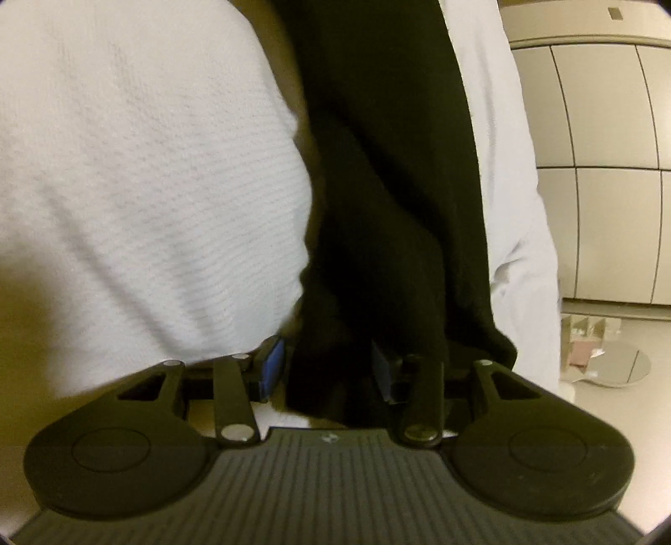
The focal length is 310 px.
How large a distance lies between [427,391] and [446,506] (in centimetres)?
3.9

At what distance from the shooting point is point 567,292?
62.63 inches

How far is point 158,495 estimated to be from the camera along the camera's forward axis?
3.9 cm

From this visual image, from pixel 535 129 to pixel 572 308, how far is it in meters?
1.158

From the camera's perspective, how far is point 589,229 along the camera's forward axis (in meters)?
1.384

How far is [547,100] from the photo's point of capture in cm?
130.1

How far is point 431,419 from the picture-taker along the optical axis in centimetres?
6.6

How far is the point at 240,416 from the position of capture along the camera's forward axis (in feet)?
0.226

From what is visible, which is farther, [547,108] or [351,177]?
[547,108]

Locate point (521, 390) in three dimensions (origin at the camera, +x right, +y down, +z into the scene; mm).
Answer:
(55, 35, 74)

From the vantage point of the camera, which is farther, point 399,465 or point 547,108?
point 547,108

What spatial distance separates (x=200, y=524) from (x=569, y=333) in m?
2.093

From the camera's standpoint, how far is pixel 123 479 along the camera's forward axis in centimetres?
4.0

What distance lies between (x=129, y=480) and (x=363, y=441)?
0.050 metres

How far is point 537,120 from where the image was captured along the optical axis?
1399 millimetres

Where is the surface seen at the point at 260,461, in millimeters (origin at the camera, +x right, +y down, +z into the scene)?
(-14, 39, 54)

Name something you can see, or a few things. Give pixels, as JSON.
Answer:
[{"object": "black garment", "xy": [390, 176]}, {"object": "white bed", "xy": [147, 168]}]

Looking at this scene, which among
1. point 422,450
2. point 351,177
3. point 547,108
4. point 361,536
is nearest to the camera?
point 361,536
